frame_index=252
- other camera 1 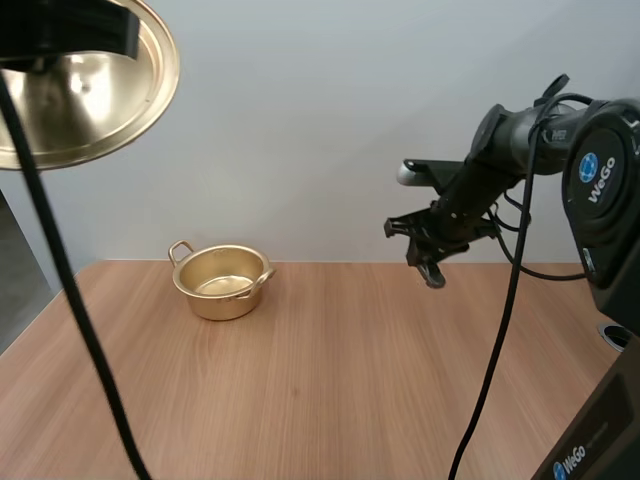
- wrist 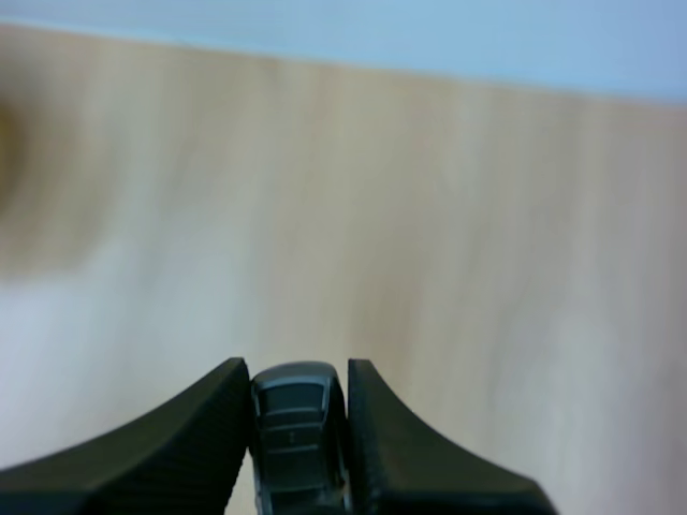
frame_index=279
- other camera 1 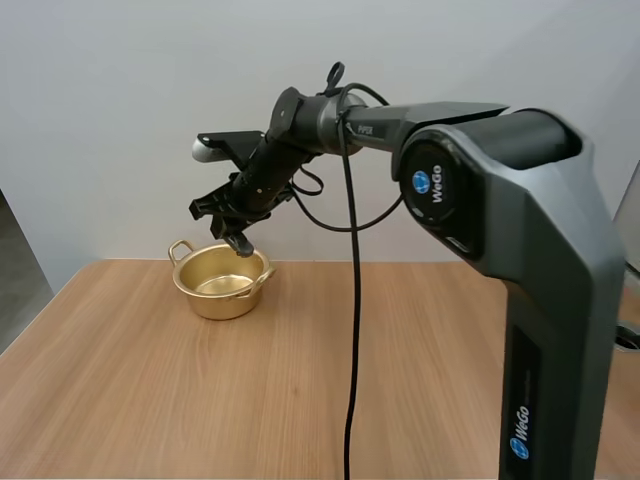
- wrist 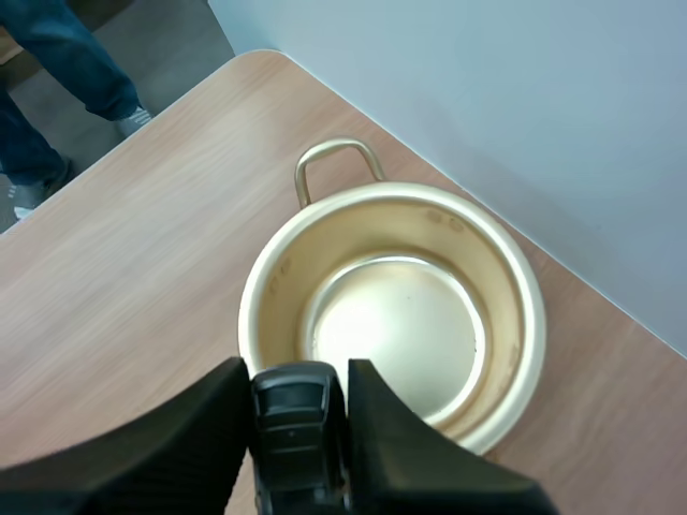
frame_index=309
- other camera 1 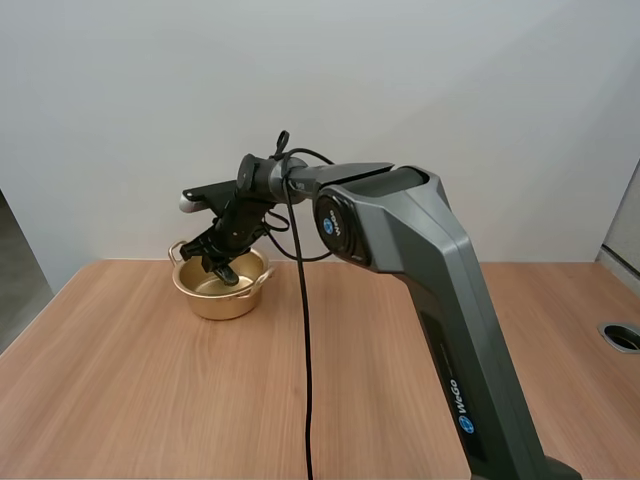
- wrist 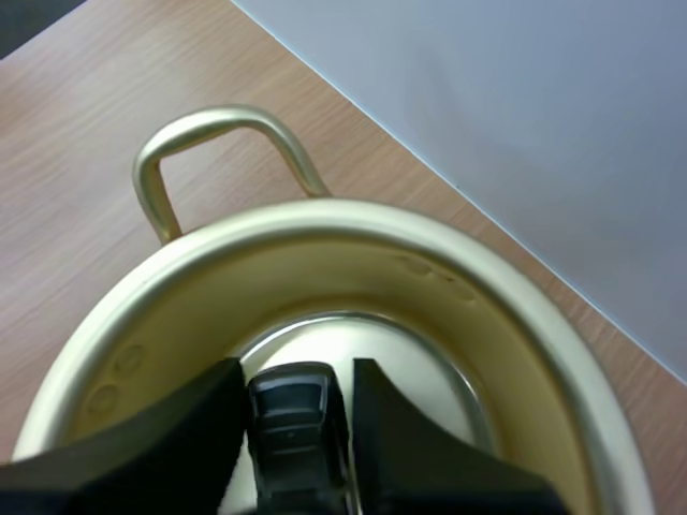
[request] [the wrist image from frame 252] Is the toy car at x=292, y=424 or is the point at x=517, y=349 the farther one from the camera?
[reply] the point at x=517, y=349
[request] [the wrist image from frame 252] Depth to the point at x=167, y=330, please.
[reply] about 27.3 centimeters
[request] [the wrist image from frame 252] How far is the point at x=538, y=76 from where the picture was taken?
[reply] about 25.1 centimeters
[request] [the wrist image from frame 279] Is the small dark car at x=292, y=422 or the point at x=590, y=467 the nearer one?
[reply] the small dark car at x=292, y=422
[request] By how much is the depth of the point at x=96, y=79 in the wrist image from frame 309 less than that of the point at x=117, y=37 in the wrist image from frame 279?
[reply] 141.4 centimeters
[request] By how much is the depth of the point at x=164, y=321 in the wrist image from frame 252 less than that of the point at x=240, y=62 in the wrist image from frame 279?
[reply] 14.5 centimeters
